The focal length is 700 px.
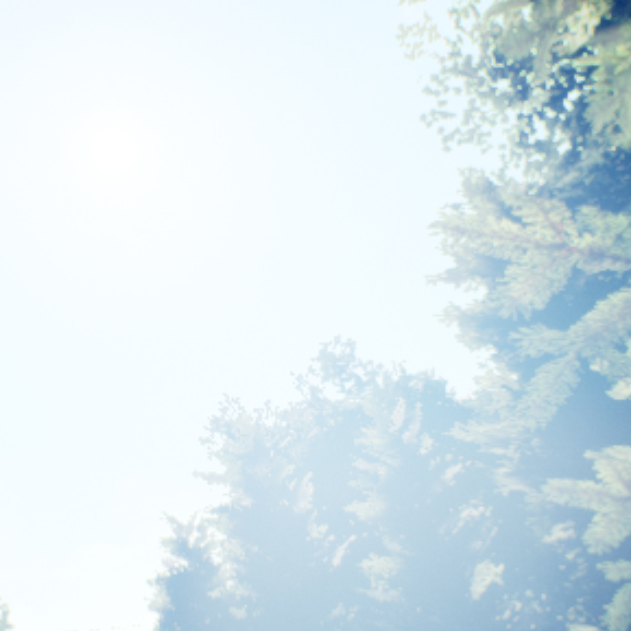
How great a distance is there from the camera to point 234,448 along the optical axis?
77.9 feet

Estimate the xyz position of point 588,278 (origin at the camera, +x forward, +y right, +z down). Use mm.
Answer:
(17533, 6493, -757)

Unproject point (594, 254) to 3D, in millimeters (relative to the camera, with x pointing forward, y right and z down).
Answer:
(4352, 1644, -329)

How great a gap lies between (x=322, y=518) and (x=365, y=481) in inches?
807

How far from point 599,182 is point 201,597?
18.4 m

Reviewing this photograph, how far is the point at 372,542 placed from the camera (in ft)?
126

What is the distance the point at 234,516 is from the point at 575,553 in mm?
10685

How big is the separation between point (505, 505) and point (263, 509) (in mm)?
28748

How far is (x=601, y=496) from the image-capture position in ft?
20.4

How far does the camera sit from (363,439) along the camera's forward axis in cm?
1972

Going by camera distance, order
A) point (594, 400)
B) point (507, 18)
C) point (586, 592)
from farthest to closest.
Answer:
point (594, 400) > point (586, 592) > point (507, 18)

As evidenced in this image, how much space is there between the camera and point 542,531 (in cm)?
1548

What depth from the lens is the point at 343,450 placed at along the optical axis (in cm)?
4170

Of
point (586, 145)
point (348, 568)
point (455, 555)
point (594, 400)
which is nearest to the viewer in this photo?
point (594, 400)

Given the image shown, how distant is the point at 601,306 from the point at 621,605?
10.0 ft

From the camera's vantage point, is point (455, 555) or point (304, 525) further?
point (304, 525)

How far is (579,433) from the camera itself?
48.1 ft

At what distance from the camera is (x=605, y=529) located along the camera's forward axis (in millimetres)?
6102

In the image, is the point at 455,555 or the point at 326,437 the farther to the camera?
the point at 326,437

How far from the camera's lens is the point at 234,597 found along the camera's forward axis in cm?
1987

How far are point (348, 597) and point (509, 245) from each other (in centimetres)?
3665

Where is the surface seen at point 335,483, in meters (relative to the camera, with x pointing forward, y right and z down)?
(39.32, 1.02, 9.82)
